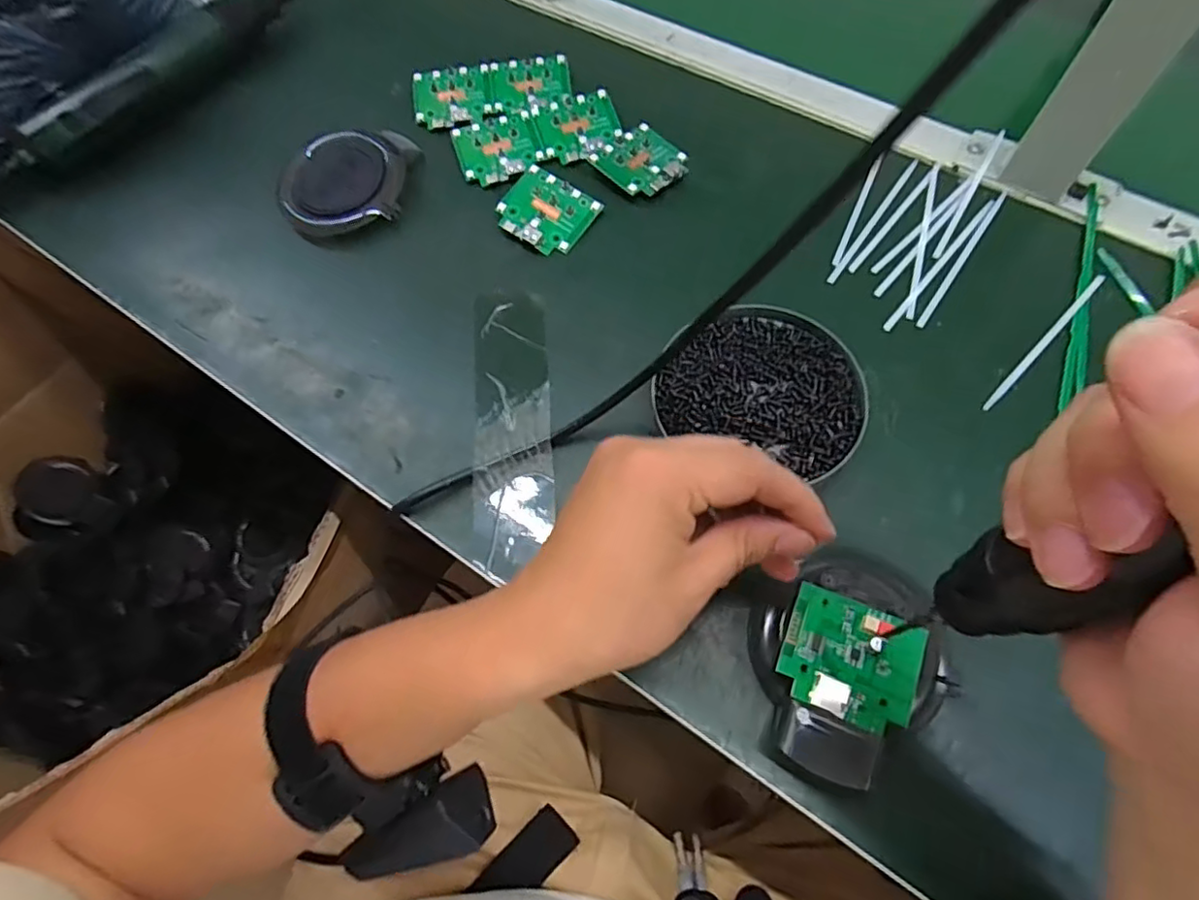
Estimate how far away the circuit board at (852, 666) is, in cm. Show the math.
Edges: (782, 634), (918, 688)
Actual span ≈ 6.6 cm
Span in the image = √((918 − 782)² + (688 − 634)²) = 146 px
Focal length ≈ 620 px
Distance = focal length × actual span / span in the image = 620 × 6.6 / 146 = 28.0 cm
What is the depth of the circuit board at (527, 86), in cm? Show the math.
Edges: (488, 90), (569, 73)
Actual span ≈ 6.2 cm
Span in the image = √((569 − 488)² + (90 − 73)²) = 83 px
Distance = focal length × actual span / span in the image = 620 × 6.2 / 83 = 46.3 cm
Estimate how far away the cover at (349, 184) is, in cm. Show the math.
Edges: (278, 184), (405, 184)
Actual span ≈ 8.7 cm
Span in the image = 405 − 278 = 127 px
Distance = focal length × actual span / span in the image = 620 × 8.7 / 127 = 42.5 cm
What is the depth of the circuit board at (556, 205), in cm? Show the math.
Edges: (508, 190), (583, 236)
Actual span ≈ 5.9 cm
Span in the image = √((583 − 508)² + (236 − 190)²) = 88 px
Distance = focal length × actual span / span in the image = 620 × 5.9 / 88 = 41.6 cm
